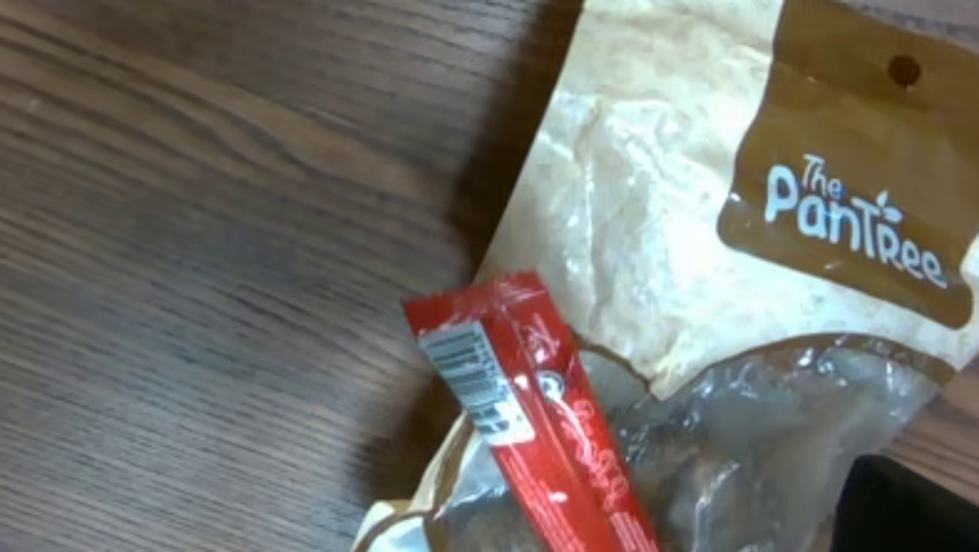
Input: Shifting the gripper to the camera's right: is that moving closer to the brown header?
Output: yes
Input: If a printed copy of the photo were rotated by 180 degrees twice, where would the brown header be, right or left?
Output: right
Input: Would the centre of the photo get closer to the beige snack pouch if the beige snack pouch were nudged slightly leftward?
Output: yes
